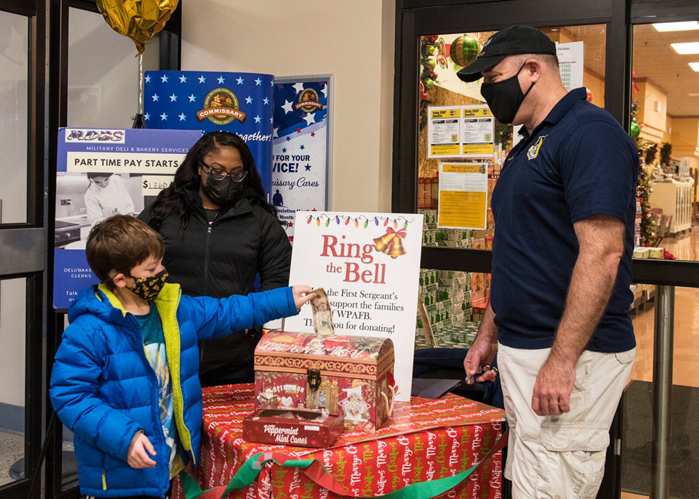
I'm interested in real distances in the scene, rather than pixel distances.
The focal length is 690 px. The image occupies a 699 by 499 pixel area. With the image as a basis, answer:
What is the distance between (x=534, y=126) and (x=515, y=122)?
69mm

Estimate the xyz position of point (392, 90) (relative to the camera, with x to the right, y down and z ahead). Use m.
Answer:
(0.20, -0.74, 3.22)

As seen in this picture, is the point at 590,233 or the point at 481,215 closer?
the point at 590,233

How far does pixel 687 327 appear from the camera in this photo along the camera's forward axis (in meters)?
2.79

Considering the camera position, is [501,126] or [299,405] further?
[501,126]

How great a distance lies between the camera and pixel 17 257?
2930mm

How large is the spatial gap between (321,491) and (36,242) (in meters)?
1.92

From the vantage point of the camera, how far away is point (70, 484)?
127 inches

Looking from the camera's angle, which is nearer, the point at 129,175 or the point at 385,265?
the point at 385,265

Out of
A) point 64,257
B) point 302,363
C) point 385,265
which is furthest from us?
point 64,257

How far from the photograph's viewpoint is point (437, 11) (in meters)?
3.09

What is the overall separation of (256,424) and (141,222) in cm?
60

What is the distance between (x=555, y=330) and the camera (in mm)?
1705

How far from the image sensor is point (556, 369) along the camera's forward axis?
1.62 m

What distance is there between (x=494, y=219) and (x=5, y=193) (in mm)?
2234

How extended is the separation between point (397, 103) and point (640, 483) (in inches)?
78.0

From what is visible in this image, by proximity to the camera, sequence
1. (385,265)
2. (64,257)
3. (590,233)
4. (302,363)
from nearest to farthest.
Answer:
(590,233)
(302,363)
(385,265)
(64,257)

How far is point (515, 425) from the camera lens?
1.83 m

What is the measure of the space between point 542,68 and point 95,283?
6.57 ft

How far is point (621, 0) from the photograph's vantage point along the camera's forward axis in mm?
2742

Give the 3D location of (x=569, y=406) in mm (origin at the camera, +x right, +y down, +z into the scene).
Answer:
(528, 376, 1654)

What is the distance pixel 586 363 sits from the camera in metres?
1.66

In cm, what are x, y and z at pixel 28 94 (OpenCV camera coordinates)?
(-139, -67, 299)
